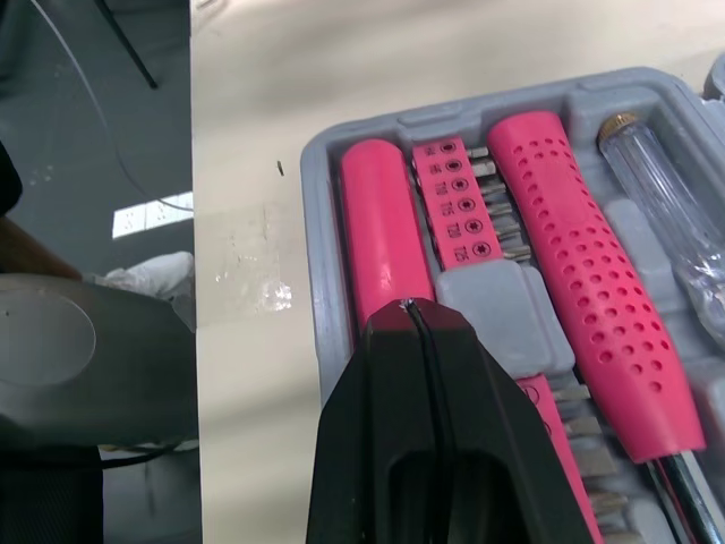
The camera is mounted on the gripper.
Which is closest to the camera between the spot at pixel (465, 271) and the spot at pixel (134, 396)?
the spot at pixel (465, 271)

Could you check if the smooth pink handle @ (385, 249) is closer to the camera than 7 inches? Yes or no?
yes

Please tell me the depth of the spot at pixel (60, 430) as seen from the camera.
9 inches

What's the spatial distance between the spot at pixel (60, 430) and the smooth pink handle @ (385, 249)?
8 inches

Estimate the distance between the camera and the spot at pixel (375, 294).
5 inches

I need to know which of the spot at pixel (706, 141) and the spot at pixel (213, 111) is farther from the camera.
the spot at pixel (213, 111)

